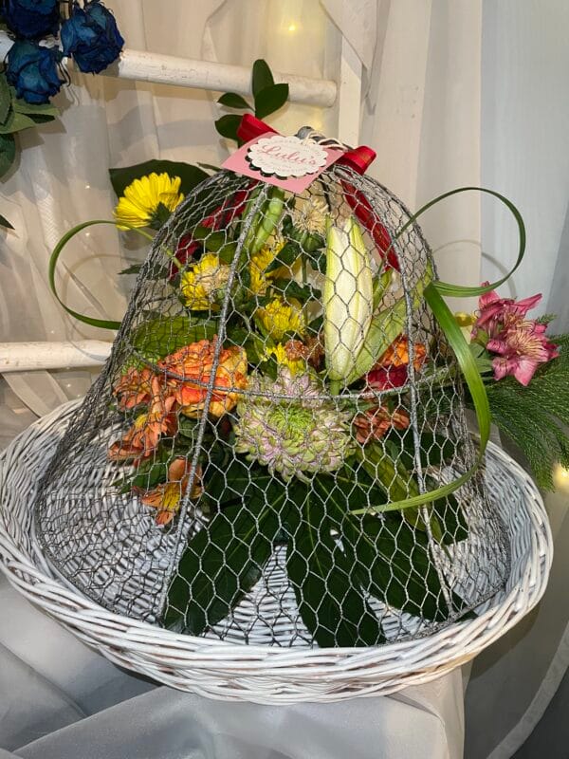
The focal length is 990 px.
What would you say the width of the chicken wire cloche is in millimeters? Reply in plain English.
The real width of the chicken wire cloche is roughly 352 mm.

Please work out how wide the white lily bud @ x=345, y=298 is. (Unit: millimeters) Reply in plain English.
The white lily bud @ x=345, y=298 measures 37 mm across.

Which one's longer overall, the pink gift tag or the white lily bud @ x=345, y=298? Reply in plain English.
Of the two objects, the pink gift tag and the white lily bud @ x=345, y=298, the larger is the white lily bud.

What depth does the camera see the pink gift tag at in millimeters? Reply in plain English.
Looking through the camera, the pink gift tag is about 713 mm away.

